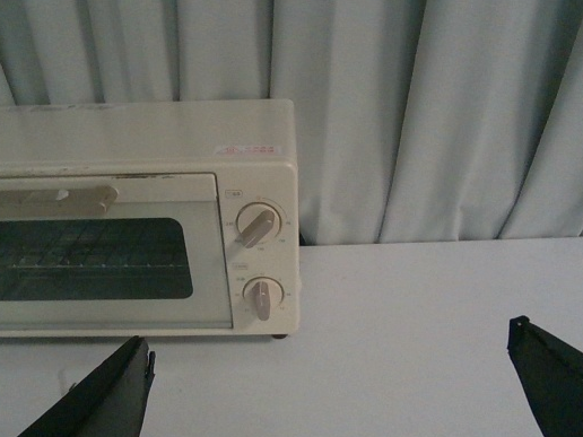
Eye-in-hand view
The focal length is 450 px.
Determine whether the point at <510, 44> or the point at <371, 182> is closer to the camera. The point at <510, 44>
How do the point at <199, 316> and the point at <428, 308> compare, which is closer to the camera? The point at <199, 316>
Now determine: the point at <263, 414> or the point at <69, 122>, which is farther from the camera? The point at <69, 122>
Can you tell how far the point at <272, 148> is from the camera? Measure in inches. About 14.7 inches
